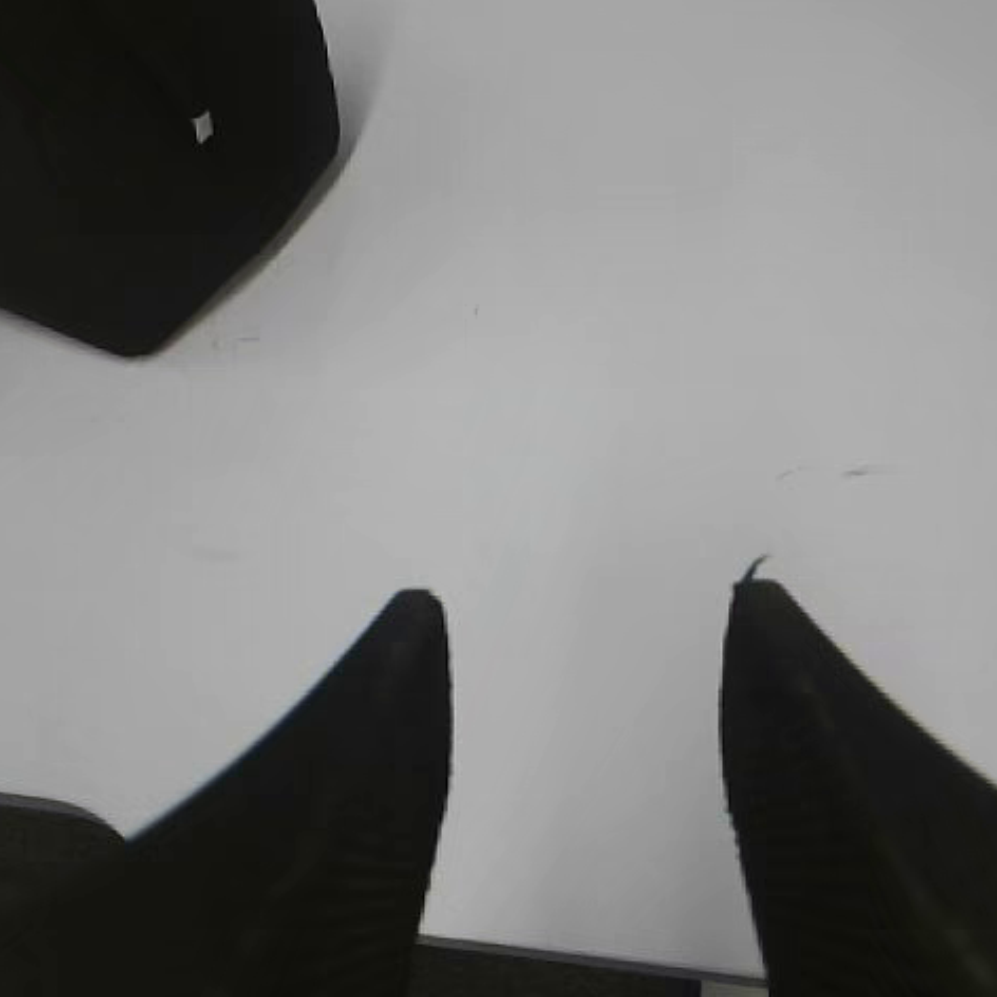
- Which direction and how far sideways to align the fingertips with the black bag at [125, 136]? Tell me briefly.
- Looks like 15.5 cm left.
- If the gripper moves 10 cm in the direction it points, is it still short of the black bag at [125, 136], or not?
- yes
- How should the TCP move vertically in its camera image, up or down, to point straight at the black bag at [125, 136]? Tell me briefly.
- Go up to aim at the black bag at [125, 136].
